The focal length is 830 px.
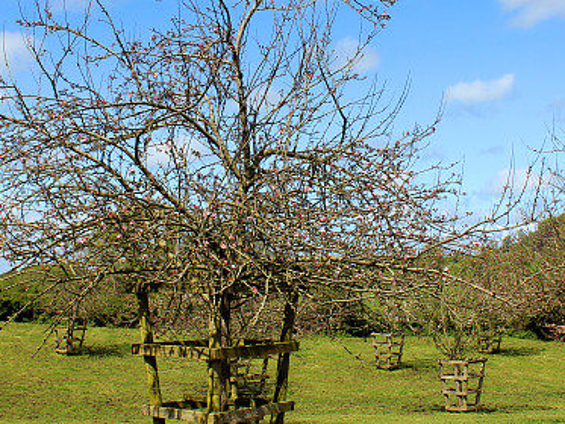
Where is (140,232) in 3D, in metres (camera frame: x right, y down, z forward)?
(-1.44, 0.20, 8.47)

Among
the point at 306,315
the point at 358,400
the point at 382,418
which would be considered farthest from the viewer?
the point at 358,400

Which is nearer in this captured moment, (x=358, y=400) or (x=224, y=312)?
(x=224, y=312)

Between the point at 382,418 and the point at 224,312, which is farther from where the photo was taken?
the point at 382,418

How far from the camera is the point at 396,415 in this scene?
20419 mm

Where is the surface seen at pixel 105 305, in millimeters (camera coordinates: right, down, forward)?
(-6096, 3189, 29087)

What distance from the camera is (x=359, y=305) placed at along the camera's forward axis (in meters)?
10.3

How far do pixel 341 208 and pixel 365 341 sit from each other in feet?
104

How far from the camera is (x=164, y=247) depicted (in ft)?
29.1

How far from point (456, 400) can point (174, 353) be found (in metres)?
13.9

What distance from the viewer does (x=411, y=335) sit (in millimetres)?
38499

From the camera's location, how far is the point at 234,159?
9105 mm

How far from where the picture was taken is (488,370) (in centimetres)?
3050

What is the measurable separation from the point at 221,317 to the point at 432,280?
230 centimetres

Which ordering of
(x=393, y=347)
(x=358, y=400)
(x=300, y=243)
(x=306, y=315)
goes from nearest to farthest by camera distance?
(x=300, y=243)
(x=306, y=315)
(x=358, y=400)
(x=393, y=347)

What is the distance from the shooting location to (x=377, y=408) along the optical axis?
22005mm

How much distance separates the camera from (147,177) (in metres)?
8.78

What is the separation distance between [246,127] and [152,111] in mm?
1040

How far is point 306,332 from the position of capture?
13.8 metres

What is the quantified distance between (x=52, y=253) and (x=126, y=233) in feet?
2.92

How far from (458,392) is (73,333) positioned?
1532cm

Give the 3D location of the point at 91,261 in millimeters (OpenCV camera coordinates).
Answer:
(-2054, 524, 9073)

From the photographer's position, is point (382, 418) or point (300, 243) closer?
point (300, 243)
